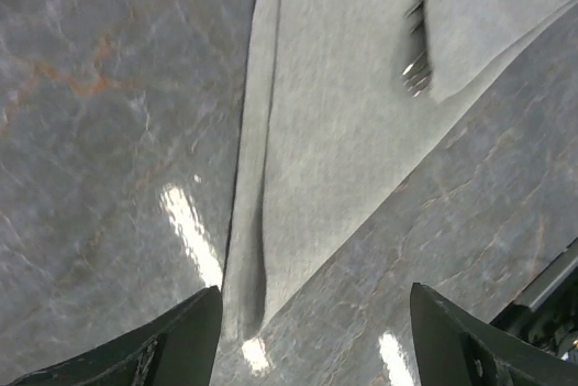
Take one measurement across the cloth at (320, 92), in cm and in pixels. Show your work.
True span ≈ 15.3 cm
Edge pixels: (252, 27), (407, 175)
Span in the image = sqrt((407 - 252)^2 + (175 - 27)^2) = 214 px
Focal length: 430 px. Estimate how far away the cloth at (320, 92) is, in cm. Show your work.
Distance = focal length * true span / span in the image = 430 * 15.3 / 214 = 30.7 cm
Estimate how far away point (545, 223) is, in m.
0.456
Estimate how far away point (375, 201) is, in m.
0.319
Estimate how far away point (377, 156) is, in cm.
31.6
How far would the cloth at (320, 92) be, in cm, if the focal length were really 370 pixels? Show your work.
Distance = focal length * true span / span in the image = 370 * 15.3 / 214 = 26.5 cm
